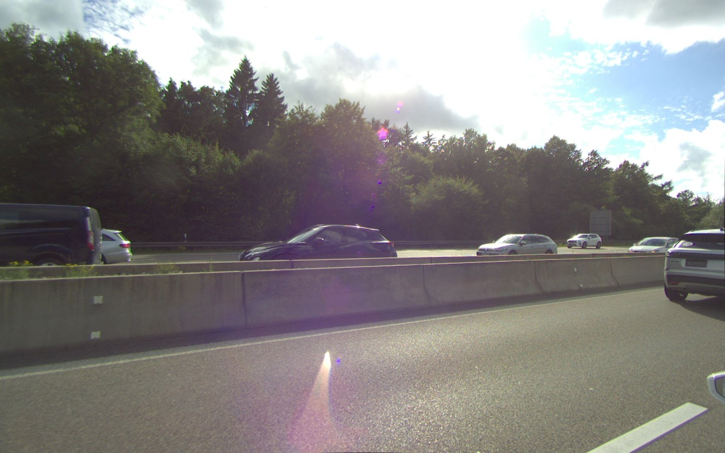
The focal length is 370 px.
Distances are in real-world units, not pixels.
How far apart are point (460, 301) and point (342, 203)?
99.8ft

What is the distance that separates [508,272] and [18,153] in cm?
3362

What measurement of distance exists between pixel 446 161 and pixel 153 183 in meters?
49.4

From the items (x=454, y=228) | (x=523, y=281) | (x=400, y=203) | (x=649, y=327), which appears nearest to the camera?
(x=649, y=327)

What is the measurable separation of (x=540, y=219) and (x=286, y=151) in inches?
2312

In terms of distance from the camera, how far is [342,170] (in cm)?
4120

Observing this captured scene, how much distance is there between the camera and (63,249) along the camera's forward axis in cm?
945

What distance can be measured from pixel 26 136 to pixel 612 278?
3503cm

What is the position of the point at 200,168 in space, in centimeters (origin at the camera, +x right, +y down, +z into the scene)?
(-1539, -550, 3476)

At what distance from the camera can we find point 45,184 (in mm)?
27145

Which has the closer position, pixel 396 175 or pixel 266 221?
pixel 266 221

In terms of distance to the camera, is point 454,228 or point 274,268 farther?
point 454,228

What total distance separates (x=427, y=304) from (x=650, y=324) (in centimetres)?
392

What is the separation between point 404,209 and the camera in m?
41.9

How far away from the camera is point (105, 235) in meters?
10.1

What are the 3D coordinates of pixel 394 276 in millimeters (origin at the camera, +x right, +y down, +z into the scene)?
(549, 861, 7099)

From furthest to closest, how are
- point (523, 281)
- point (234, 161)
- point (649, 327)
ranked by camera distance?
point (234, 161) → point (523, 281) → point (649, 327)

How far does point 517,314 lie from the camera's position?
6578 millimetres

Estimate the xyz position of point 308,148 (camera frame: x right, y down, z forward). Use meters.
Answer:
(-5.54, -7.51, 36.05)

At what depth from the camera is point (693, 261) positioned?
6501 millimetres

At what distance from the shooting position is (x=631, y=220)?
66.5 m

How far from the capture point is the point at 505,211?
66.1 meters

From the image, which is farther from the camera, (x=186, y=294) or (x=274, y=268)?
(x=274, y=268)
